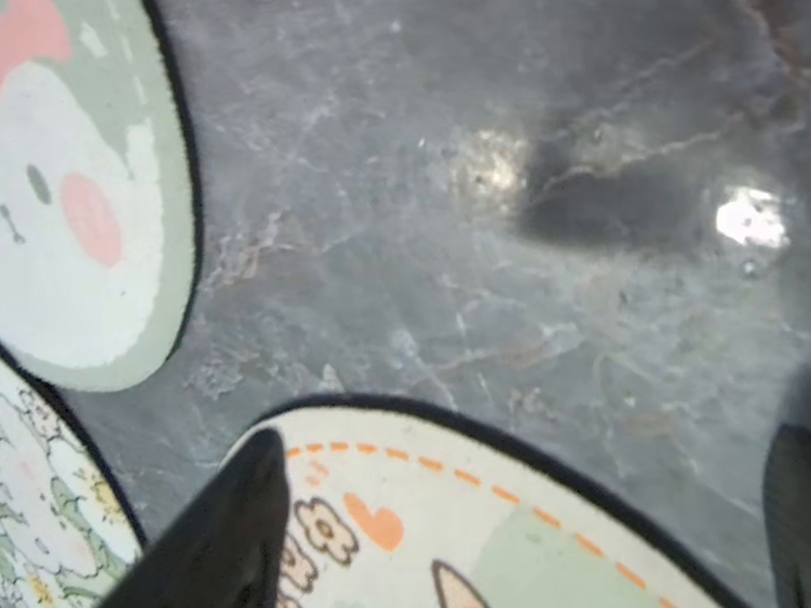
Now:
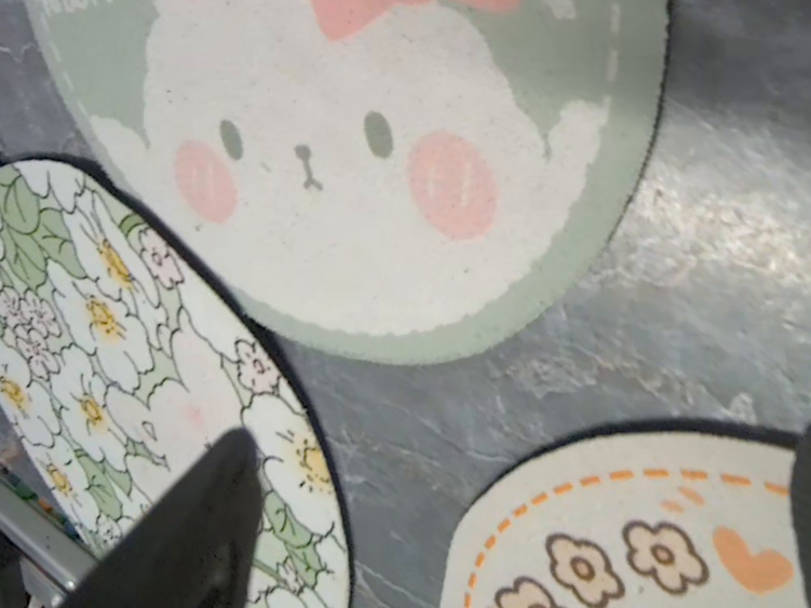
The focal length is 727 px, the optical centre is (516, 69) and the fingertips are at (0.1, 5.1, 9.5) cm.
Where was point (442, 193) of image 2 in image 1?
[88, 226]
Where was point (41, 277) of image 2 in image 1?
out of view
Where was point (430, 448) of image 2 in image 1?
[173, 465]
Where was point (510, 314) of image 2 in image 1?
[163, 327]
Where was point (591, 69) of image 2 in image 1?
[130, 96]
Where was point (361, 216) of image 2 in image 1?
[53, 259]
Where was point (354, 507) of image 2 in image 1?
[148, 531]
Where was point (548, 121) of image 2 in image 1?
[122, 147]
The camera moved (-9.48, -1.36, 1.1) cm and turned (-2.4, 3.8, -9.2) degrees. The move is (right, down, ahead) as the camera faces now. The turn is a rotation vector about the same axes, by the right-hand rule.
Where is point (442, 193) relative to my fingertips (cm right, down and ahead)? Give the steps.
Same point in image 1: (88, 226)
Lens distortion: small
Without the rotation = (88, 226) rotated by (2.4, -3.8, 9.2) degrees = (5, 124)
Shift in x = 5 - 442 = -437 px
Pixels from centre = 5 - 516 = -511 px
Depth = (focal length · move right - pixels from centre · move ahead) / shift = (727 · (-9.48) - (-511) · 1.1) / (-437) = (-6891.96 - (-562.1)) / (-437) = -6329.86 / (-437) = 14.5 cm
Right of the camera ≈ -1.5 cm
Down from the camera ≈ 2.3 cm
From the fingertips = (right, down, depth) - fingertips = (-1.5, 2.3, 14.5) - (0.1, 5.1, 9.5) = (-1.6, -2.8, 5.0) cm
Between the fingers? no
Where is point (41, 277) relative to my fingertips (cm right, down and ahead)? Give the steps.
Same point in image 1: out of view, so can't triangulate
Estimated depth ≈ 23.4 cm
Right of the camera ≈ -15.3 cm
Down from the camera ≈ 6.2 cm
From the fingertips = (right, down, depth) - fingertips = (-15.3, 6.2, 23.4) - (0.1, 5.1, 9.5) = (-15.4, 1.1, 13.9) cm
Between the fingers? no
